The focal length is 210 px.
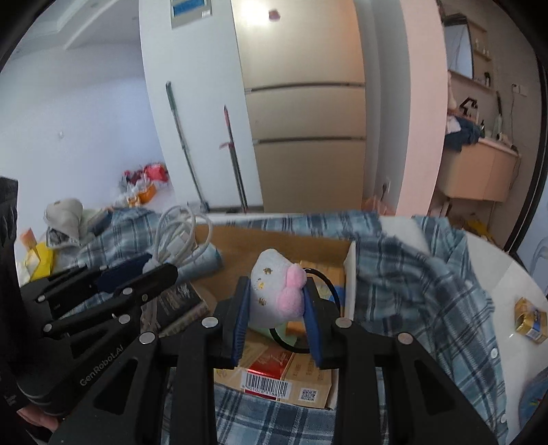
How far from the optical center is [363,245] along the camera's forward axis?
268 millimetres

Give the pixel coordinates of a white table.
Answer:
[507,294]

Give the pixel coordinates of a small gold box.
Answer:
[529, 320]

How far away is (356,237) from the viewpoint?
290 mm

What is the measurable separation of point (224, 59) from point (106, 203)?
90.27 inches

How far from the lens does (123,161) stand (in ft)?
7.489

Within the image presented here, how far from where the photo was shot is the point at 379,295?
21.4cm

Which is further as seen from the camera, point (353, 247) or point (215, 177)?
point (215, 177)

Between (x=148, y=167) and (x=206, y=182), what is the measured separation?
5.083 ft

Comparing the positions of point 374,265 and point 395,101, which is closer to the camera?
point 374,265

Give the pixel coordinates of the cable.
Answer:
[175,233]

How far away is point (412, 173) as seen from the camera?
93.0 cm

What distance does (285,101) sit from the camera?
2.538 feet

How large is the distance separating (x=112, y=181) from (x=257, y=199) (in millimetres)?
2110

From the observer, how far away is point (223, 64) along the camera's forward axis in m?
1.062

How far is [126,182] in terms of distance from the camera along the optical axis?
89.42 inches

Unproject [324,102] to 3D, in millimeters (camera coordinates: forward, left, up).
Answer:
(748, -214, 527)

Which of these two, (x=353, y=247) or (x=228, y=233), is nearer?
(x=353, y=247)

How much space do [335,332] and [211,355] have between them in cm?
4.8

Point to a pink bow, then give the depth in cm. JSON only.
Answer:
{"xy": [291, 297], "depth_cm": 10.0}

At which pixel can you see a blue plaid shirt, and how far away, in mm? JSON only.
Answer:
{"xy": [411, 274], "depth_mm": 200}

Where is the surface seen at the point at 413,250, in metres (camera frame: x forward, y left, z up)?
(0.208, -0.166, -0.025)
